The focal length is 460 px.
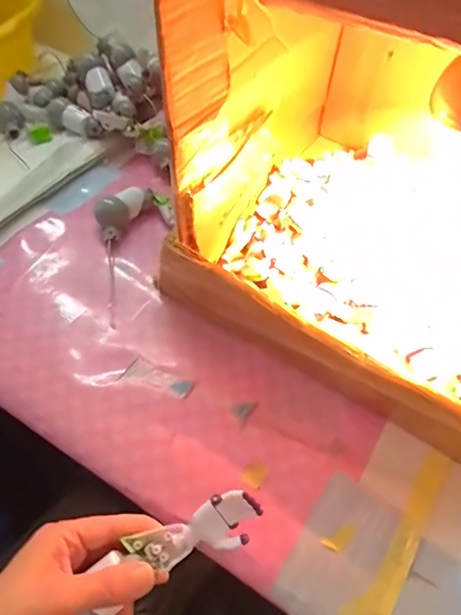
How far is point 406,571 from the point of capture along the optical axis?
13.30 inches

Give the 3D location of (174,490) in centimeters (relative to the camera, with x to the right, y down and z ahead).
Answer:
(-4.4, 14.3, 36.1)

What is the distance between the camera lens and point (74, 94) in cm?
64.2

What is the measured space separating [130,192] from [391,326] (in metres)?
0.319

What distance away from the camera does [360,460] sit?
1.265 ft

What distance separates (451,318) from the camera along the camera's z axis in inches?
17.32

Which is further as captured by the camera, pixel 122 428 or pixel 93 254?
pixel 93 254

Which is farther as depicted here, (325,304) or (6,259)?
(6,259)

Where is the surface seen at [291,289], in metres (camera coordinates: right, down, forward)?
(0.060, -0.017, 0.451)

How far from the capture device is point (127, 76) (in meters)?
0.601

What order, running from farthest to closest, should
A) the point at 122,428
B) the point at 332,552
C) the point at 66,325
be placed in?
the point at 66,325 → the point at 122,428 → the point at 332,552

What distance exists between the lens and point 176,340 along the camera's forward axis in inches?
17.68

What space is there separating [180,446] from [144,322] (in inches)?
5.34

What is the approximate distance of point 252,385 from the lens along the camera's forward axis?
1.366 feet

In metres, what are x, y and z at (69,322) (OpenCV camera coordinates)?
(-0.155, 0.015, 0.446)

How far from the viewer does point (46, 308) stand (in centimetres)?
45.1

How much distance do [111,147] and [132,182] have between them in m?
0.067

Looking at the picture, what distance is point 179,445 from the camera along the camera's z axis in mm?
379

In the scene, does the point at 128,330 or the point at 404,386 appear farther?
the point at 128,330

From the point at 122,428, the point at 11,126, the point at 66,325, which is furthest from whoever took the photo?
the point at 11,126

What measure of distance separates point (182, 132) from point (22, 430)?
0.492 metres

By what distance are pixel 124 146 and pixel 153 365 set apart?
0.332 m

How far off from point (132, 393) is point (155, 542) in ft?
0.429
